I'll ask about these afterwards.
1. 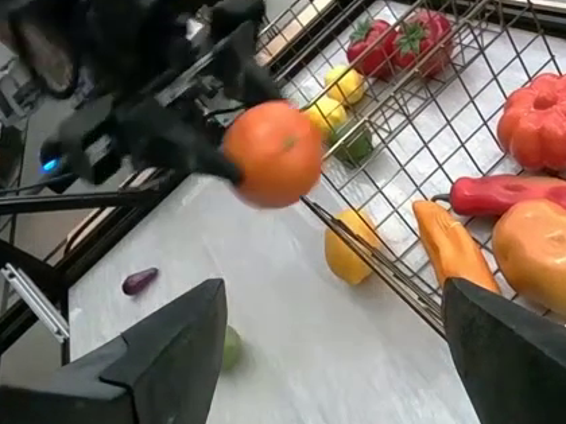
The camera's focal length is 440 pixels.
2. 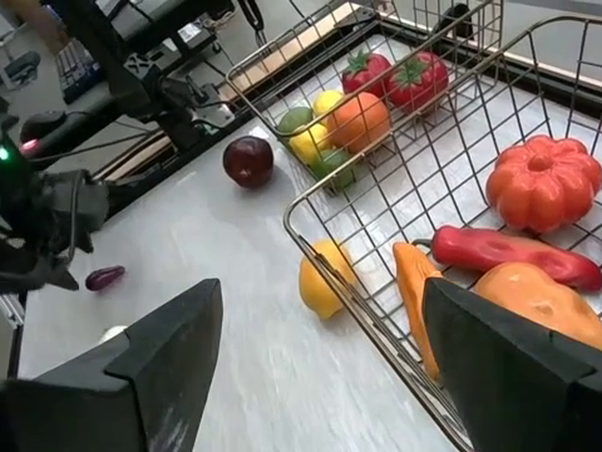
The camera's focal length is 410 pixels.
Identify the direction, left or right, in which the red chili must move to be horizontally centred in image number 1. Left.
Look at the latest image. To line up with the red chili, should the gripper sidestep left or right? Right.
